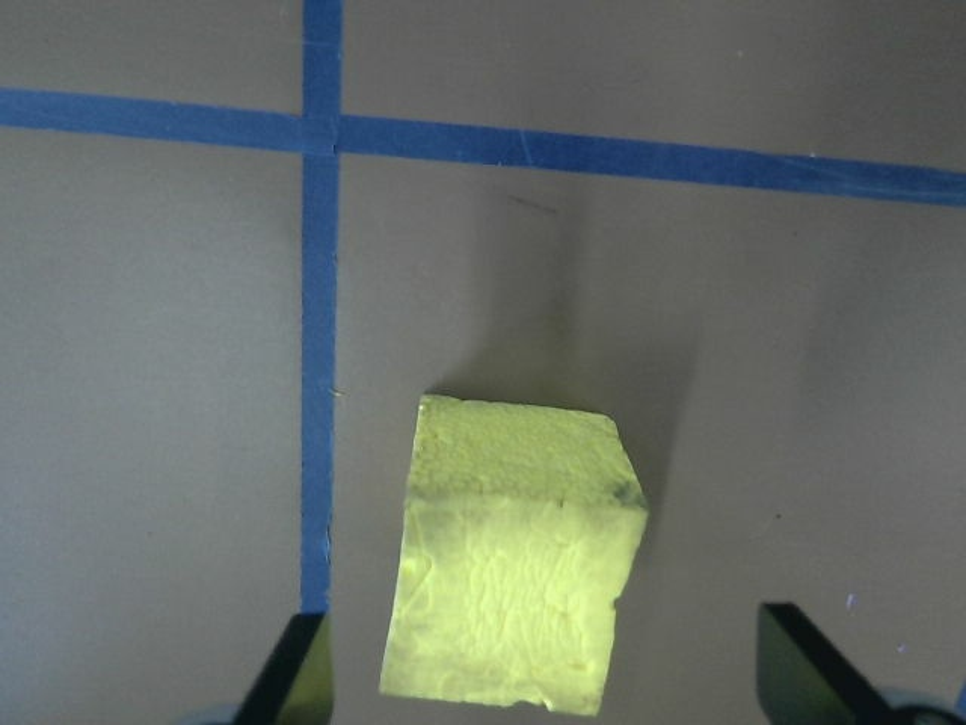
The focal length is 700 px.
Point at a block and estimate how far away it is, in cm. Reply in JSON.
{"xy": [524, 520], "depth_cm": 16.2}
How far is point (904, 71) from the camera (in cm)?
18.7
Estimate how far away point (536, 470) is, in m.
0.176
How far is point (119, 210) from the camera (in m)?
0.196
